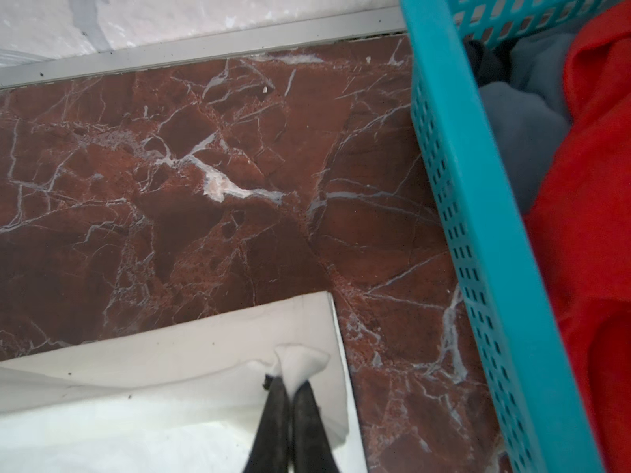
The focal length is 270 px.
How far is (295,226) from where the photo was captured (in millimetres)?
192

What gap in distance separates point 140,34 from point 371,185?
0.817ft

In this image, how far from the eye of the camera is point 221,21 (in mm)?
229

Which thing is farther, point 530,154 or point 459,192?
point 530,154

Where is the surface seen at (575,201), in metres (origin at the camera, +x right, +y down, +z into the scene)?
(0.080, -0.010, 0.092)

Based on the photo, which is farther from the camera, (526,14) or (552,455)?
(526,14)

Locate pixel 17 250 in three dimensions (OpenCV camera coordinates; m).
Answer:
(-0.255, 0.011, 0.202)

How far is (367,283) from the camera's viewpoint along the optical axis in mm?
185

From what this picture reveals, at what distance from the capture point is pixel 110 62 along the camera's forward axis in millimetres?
237

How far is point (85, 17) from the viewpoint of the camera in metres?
0.213

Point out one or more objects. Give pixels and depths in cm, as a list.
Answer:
- dark grey t-shirt (524, 123): 12.0 cm

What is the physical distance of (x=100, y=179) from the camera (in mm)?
206

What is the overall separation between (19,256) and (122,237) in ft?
0.323

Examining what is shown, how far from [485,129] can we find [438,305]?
12.2 centimetres

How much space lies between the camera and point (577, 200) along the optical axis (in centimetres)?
9.2

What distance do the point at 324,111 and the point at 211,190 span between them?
0.102 metres

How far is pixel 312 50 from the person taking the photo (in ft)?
0.687

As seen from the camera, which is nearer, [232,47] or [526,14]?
[526,14]
